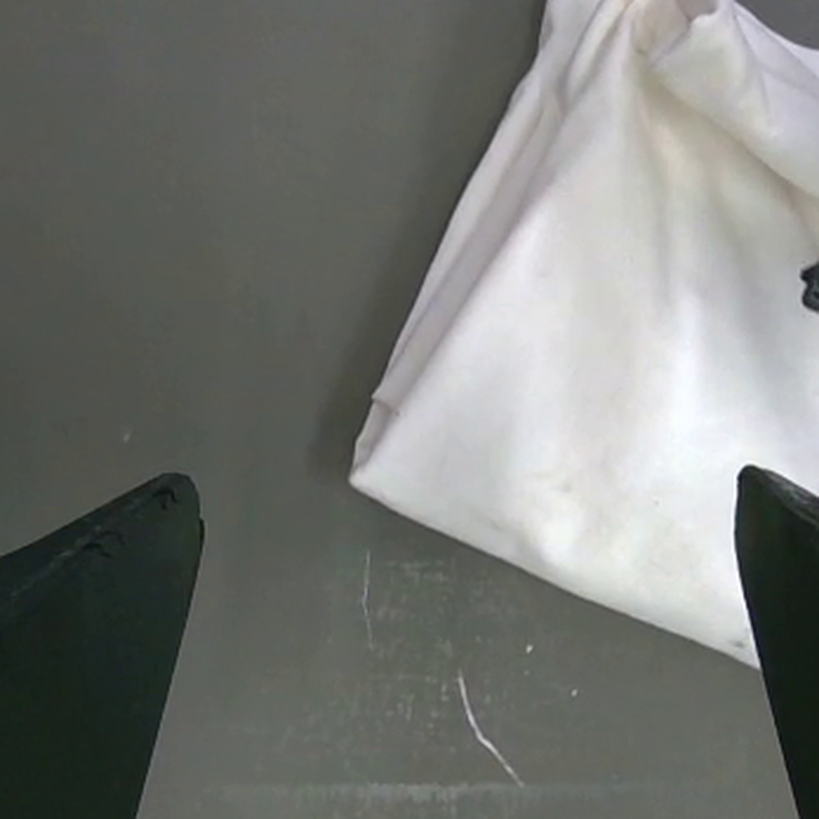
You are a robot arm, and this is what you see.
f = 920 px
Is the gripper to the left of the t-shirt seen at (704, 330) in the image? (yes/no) yes
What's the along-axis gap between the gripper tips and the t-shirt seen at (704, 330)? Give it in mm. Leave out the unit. 97
